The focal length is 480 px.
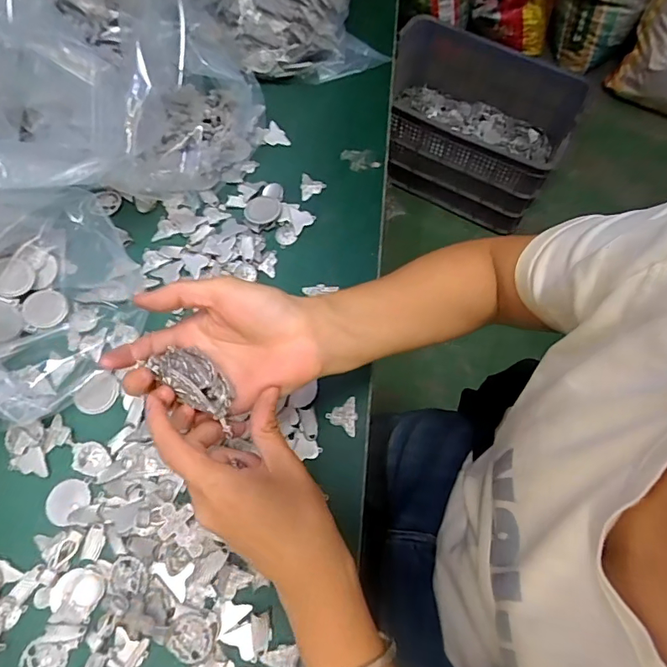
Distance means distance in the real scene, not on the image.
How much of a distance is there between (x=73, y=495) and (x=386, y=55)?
604mm

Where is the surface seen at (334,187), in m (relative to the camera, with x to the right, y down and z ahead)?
(0.002, -0.167, 0.543)

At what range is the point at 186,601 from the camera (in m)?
0.39

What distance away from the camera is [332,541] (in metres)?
0.28

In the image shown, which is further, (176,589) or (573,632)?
(176,589)

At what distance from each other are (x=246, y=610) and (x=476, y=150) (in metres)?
1.11

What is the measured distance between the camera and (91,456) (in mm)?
431

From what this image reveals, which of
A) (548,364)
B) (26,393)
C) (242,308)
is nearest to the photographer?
(242,308)

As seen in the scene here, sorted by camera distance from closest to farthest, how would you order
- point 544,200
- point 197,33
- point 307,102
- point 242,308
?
point 242,308 < point 197,33 < point 307,102 < point 544,200

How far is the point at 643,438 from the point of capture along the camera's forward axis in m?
0.23

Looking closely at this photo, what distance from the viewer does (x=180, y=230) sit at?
51.9cm

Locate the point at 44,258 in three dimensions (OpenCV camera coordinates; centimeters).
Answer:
(-29.2, -7.7, 49.1)

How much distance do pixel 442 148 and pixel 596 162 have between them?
1.931 ft

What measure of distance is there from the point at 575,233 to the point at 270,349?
23.0 cm

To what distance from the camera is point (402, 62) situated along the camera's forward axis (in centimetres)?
133.2

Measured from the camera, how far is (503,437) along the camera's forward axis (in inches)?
13.04

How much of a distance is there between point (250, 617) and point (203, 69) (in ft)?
1.70

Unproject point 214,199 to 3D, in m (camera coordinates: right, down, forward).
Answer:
(-0.132, -0.150, 0.533)

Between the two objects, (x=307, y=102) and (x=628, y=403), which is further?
(x=307, y=102)

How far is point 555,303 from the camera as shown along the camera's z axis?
32.1cm

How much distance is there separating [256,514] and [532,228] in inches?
57.21

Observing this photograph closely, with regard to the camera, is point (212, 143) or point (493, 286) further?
point (212, 143)

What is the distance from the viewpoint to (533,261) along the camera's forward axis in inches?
13.90
